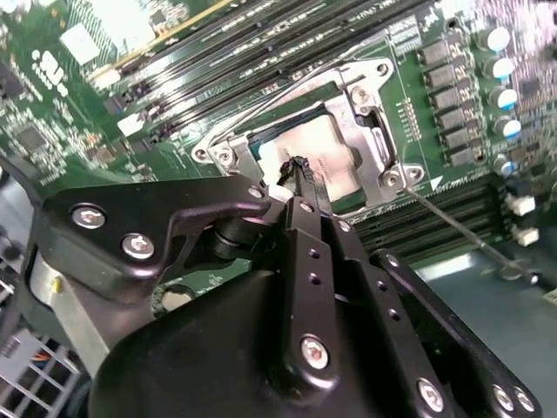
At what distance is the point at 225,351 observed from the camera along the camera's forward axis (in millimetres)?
65

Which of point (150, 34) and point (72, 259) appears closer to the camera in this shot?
point (72, 259)

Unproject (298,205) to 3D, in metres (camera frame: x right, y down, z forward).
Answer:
(0.008, 0.000, 0.123)

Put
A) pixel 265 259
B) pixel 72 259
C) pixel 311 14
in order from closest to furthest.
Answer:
pixel 72 259, pixel 265 259, pixel 311 14

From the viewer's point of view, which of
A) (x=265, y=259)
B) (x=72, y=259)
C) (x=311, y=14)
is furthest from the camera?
(x=311, y=14)

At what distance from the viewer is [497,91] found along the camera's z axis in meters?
0.155

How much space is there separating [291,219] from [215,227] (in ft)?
0.081

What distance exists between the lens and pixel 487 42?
0.140 meters

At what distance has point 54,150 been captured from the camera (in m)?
0.177

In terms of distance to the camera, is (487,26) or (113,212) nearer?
(113,212)

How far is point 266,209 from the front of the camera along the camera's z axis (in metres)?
0.116

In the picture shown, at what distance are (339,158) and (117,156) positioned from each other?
0.374ft

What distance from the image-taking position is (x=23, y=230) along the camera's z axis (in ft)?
0.725

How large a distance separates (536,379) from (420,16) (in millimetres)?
159

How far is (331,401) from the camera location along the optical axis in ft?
0.209

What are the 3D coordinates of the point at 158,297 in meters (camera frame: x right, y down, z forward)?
(-0.078, 0.060, 0.226)

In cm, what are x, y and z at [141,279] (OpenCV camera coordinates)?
(-2.7, 1.5, 6.9)

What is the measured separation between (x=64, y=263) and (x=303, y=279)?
0.052m

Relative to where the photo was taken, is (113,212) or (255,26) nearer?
(113,212)

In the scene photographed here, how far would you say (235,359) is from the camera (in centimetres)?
6.4

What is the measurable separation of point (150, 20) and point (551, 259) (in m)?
0.227

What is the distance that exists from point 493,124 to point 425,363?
0.137 m

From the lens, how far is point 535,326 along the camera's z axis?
0.519ft
